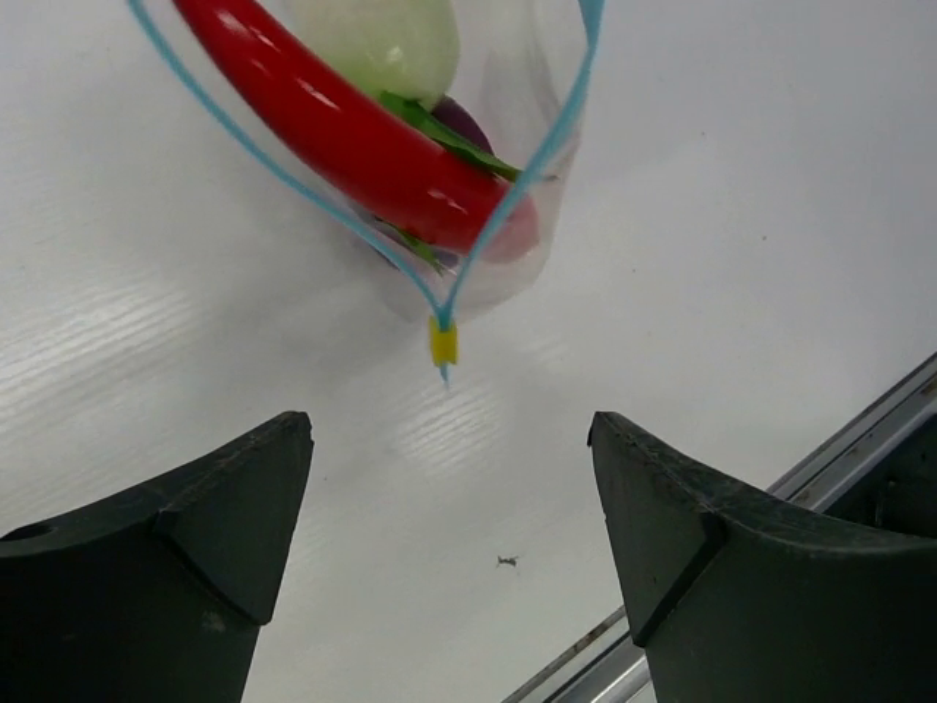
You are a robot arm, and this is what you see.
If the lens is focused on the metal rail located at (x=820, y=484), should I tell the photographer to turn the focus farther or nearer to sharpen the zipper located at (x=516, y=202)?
nearer
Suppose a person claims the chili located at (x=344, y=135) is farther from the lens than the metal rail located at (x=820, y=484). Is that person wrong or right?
wrong
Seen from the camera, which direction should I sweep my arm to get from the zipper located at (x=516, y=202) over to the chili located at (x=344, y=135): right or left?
left
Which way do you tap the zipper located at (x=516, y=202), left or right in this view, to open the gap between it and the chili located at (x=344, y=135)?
right
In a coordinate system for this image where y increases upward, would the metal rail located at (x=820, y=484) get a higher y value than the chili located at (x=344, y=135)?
no
